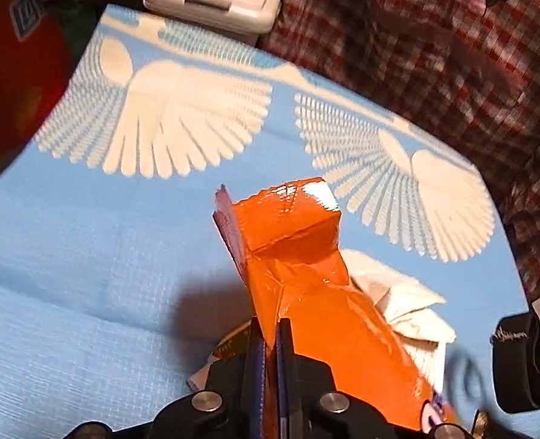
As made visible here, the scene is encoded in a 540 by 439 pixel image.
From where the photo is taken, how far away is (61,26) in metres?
0.431

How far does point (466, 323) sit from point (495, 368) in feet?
0.267

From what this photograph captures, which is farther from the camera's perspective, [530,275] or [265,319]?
[530,275]

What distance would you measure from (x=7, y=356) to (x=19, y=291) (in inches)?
1.51

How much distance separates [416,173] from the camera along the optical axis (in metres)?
0.377

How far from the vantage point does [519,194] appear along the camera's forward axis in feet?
1.766

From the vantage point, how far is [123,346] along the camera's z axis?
18.1 centimetres

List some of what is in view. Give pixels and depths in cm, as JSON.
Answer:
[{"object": "lid", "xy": [211, 0], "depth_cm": 44.4}]

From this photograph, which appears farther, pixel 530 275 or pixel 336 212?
pixel 530 275

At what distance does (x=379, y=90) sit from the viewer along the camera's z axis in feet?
2.261

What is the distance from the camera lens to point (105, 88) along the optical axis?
0.288 metres

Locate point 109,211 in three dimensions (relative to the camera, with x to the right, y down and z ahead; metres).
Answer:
(-0.103, -0.006, 0.224)

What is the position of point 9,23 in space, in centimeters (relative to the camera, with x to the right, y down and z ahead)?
(-28.8, -22.2, 29.6)

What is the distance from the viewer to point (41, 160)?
225 mm

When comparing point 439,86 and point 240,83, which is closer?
point 240,83

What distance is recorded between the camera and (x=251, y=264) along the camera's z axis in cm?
13.6

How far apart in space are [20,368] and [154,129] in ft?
0.665

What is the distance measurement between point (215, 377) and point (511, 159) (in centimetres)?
67.5
